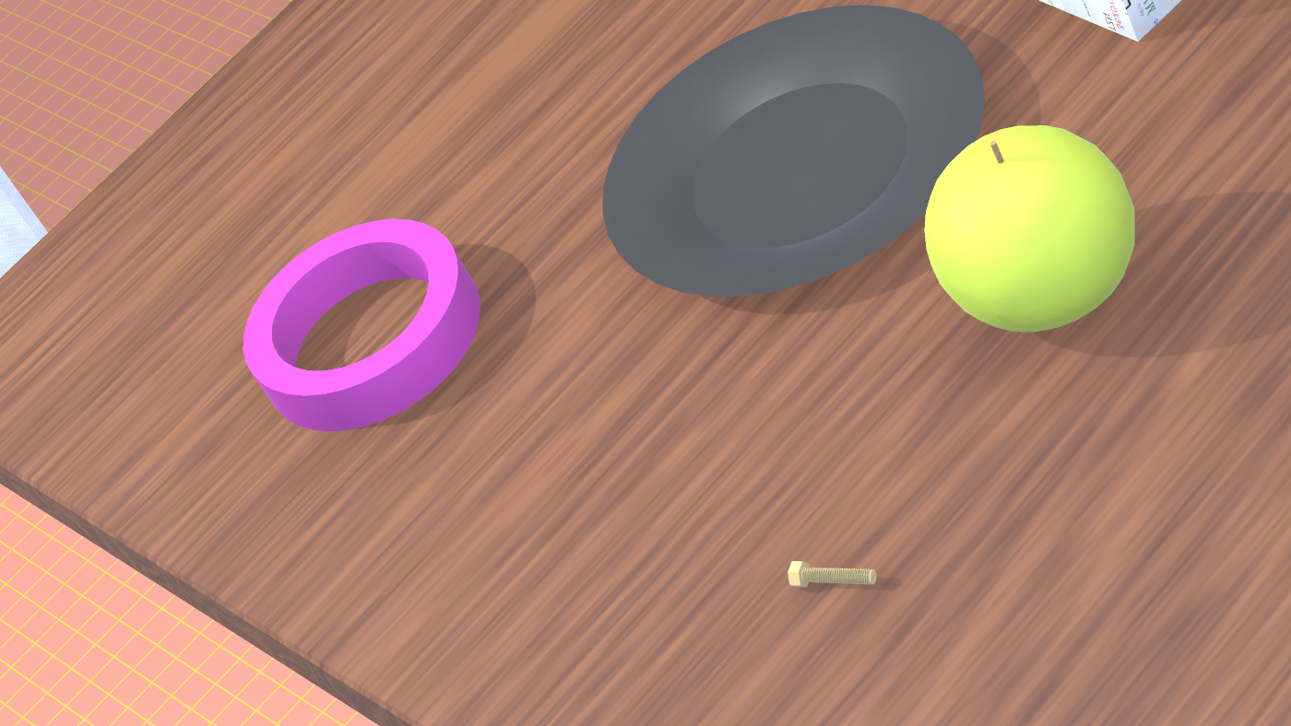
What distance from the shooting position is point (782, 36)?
57.60 inches

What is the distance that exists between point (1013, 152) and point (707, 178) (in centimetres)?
20.8

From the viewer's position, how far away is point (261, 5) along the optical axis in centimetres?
323.7

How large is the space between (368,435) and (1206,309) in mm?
368

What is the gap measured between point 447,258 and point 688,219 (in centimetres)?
10.7

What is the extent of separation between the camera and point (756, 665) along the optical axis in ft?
4.052

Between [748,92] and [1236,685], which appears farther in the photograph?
[748,92]

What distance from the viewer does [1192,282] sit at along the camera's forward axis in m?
1.283

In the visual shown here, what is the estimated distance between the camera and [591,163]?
1.476 metres

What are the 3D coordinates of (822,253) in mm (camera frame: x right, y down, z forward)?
(73, -45, 1359)

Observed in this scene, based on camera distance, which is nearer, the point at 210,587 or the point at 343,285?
the point at 210,587

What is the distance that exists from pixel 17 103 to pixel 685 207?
6.502 ft

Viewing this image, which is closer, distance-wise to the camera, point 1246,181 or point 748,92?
point 1246,181

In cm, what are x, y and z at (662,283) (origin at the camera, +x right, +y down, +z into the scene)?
(0.7, -3.4, 137.9)

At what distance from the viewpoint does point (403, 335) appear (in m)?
1.406

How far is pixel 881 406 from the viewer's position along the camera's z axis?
4.272 ft

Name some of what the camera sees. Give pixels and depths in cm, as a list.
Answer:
- bolt (827, 575): 124.3 cm

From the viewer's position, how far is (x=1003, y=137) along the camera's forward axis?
4.164ft
